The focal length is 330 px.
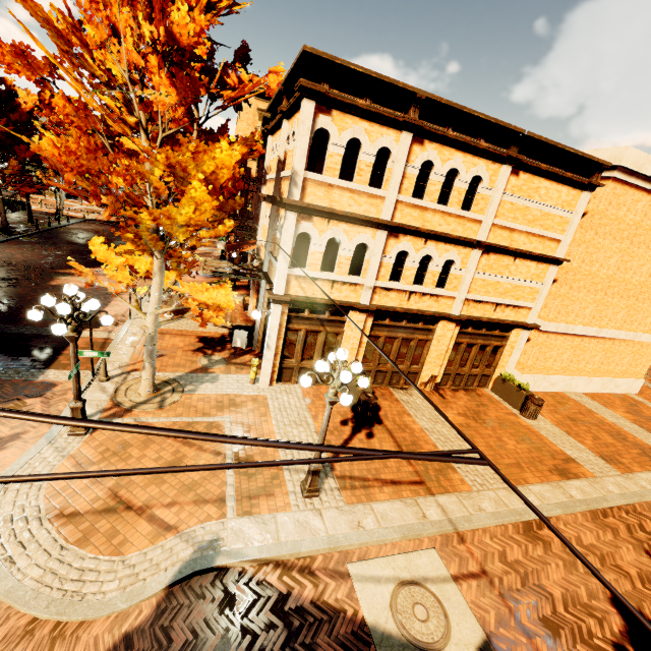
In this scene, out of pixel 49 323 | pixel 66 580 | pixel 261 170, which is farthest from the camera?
pixel 261 170

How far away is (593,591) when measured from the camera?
22.5ft

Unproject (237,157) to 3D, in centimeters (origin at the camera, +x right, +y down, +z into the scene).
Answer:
(-202, -386, 746)

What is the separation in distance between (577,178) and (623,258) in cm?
529

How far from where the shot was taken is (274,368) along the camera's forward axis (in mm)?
11359

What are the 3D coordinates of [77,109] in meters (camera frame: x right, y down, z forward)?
(-4.94, -4.31, 6.50)

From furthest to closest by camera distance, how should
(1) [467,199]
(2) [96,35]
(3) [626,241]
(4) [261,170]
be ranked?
(4) [261,170], (3) [626,241], (1) [467,199], (2) [96,35]

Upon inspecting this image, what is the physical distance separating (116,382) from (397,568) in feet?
29.8

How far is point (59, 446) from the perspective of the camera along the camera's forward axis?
742 centimetres

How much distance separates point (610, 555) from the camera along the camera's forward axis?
7.80 meters

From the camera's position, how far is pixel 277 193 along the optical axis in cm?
1190

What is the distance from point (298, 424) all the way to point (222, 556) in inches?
167

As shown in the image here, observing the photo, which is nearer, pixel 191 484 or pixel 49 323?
pixel 191 484

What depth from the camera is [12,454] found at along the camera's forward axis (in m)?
7.13

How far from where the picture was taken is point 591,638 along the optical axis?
19.7 feet

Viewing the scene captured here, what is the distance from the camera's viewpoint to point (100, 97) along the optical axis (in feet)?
26.0

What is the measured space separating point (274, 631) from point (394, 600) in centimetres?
219

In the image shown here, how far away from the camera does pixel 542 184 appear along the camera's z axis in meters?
11.6

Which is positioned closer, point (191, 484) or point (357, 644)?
point (357, 644)

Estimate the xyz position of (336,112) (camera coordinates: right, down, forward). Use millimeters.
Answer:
(292, -5821, 8891)

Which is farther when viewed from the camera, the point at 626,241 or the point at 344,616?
the point at 626,241

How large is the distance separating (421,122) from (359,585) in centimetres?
1128

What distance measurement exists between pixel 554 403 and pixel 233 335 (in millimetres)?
15158
